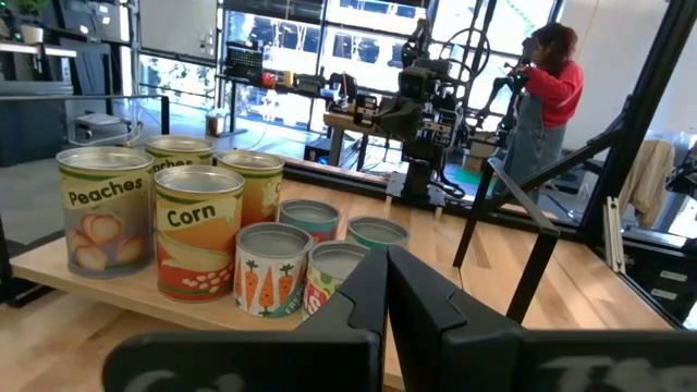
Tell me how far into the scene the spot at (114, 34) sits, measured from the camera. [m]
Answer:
3.67 meters
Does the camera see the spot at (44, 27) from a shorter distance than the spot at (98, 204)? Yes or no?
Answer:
no
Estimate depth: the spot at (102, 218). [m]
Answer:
0.29 meters
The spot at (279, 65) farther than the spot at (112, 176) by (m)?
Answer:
3.58 meters
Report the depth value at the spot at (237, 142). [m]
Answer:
3.46 meters
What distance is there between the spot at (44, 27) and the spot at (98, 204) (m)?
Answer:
3.86 meters
